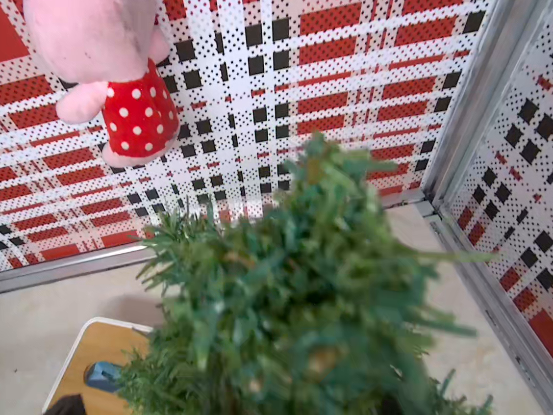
estimated 3D distance, the spot at pixel 521,325 to the spot at pixel 493,101 (centimetres) = 28.6
camera depth of the spot at pixel 267,117 (centimetres) = 47.8
camera proximity the spot at pixel 10,56 vs the spot at pixel 76,254 = spot at pixel 10,56
viewer distance to the spot at pixel 493,101 (centimetres) = 49.1
camera depth of the spot at pixel 33,267 (centimetres) = 54.0
